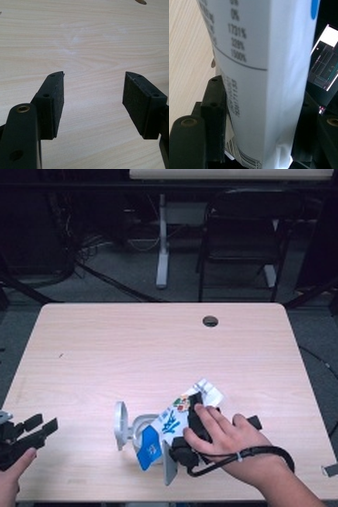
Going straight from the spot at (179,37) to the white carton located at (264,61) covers 27.4 cm.
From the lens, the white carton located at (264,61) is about 5.6 cm away.
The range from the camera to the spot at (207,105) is 7.8 cm.
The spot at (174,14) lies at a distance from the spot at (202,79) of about 24.2 cm.
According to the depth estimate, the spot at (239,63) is 5.8 cm from the camera.
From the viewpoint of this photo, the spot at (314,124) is 8.3 cm away.
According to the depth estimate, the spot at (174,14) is 25.3 cm from the camera.
